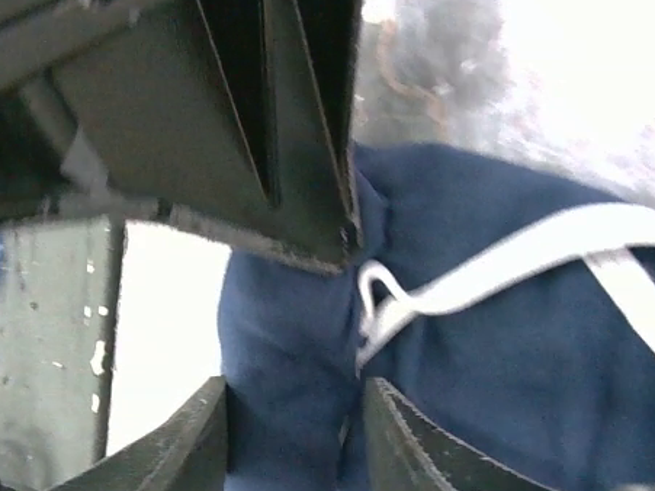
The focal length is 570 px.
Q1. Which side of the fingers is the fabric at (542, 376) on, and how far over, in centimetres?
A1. right 5.8

